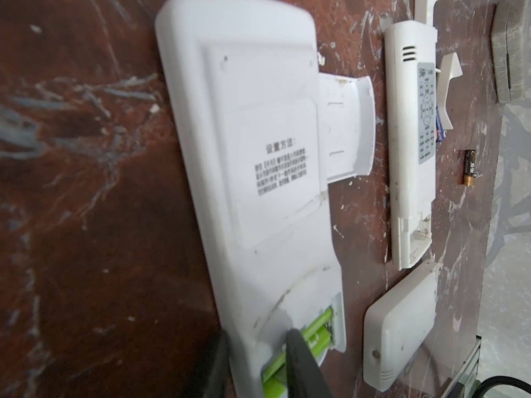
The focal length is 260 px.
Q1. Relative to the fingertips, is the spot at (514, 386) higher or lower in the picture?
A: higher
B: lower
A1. B

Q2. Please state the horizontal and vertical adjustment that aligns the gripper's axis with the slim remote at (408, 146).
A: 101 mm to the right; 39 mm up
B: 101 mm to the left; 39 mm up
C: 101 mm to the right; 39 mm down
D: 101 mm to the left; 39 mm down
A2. A

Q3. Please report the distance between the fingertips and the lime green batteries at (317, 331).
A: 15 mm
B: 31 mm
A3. B

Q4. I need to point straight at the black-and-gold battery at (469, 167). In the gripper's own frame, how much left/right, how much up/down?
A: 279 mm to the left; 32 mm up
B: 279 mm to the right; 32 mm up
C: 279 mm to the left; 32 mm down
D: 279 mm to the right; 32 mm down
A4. D

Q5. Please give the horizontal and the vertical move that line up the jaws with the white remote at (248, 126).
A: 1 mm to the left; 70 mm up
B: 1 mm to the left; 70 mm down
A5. A

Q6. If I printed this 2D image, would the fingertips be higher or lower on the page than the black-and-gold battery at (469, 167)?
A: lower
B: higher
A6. A

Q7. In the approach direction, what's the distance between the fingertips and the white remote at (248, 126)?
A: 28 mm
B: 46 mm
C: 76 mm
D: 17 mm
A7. D

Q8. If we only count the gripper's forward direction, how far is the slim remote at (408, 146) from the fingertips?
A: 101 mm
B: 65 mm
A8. A

